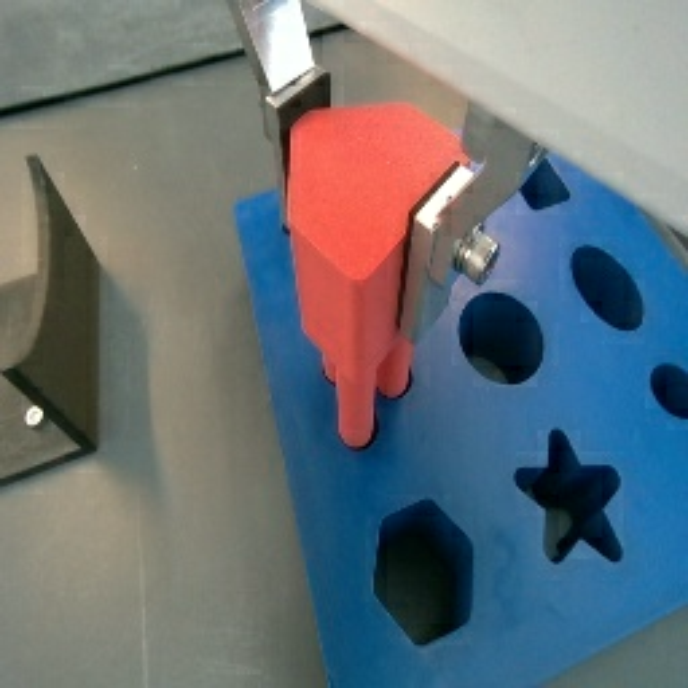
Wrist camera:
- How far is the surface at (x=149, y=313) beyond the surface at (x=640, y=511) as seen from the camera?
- About 4.6 in
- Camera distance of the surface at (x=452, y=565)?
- About 8.0 in
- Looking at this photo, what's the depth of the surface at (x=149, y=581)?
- About 8.7 in
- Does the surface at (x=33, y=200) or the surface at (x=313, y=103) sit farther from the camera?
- The surface at (x=33, y=200)
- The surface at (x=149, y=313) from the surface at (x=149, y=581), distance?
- About 5.4 in
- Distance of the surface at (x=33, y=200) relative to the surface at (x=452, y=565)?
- About 15.0 in
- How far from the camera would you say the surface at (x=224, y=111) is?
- About 15.1 in
